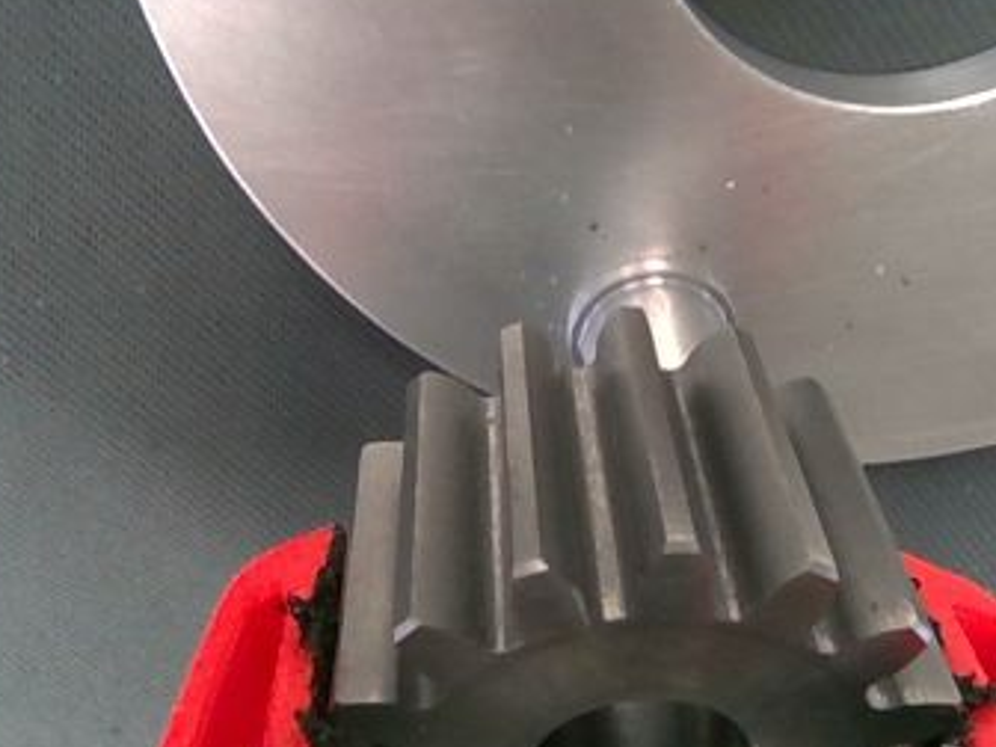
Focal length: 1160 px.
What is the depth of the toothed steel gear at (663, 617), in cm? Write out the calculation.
Physical span ≈ 3.7 cm
Edges: (337, 680), (902, 572)
Span in the image = √((902 - 337)² + (680 - 572)²) = 575 px
Distance from the camera = focal length · physical span / span in the image = 1160 · 3.7 / 575 = 7.5 cm
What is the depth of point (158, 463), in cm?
13.6
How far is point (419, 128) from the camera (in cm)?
10.5
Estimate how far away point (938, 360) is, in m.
0.12
